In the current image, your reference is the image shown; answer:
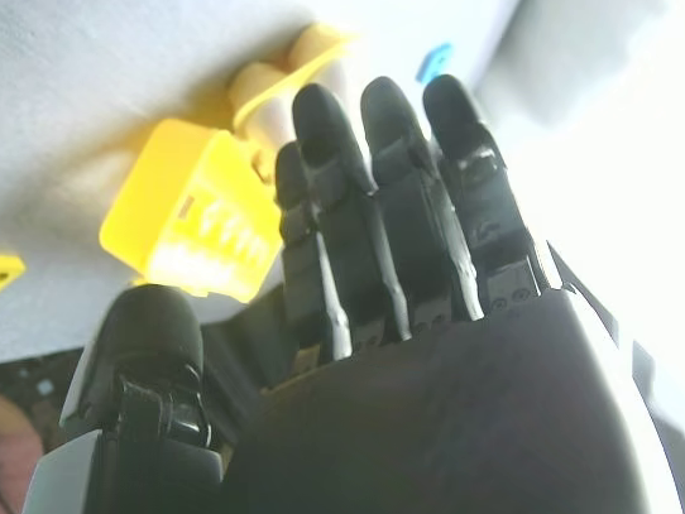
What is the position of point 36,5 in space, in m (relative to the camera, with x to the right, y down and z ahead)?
(-0.103, -0.085, 0.148)

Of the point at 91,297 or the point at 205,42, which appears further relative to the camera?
the point at 91,297

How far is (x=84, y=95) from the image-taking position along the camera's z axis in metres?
0.191

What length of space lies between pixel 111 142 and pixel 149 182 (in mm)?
28

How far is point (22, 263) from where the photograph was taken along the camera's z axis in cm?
25.6

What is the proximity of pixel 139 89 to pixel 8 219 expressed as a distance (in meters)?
0.097

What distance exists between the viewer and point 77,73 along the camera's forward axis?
18.0 cm

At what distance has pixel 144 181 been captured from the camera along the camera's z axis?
0.740 feet

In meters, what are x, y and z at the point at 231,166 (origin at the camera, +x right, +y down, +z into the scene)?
(-0.065, -0.054, 0.256)

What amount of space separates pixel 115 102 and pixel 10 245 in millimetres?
108

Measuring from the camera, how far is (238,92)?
0.242 metres

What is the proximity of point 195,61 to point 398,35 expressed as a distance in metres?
0.172

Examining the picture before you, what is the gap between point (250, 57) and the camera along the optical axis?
0.238m

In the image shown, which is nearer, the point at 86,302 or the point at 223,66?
the point at 223,66

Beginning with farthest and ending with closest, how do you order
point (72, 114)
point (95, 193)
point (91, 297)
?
1. point (91, 297)
2. point (95, 193)
3. point (72, 114)

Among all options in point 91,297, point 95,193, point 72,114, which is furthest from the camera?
point 91,297

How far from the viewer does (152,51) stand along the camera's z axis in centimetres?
19.5

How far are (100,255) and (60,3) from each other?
0.641ft

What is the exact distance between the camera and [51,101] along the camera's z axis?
0.183m

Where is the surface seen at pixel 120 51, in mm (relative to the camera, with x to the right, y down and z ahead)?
(-93, -86, 184)

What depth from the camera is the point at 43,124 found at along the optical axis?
190 millimetres

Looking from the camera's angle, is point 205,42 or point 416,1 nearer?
point 205,42
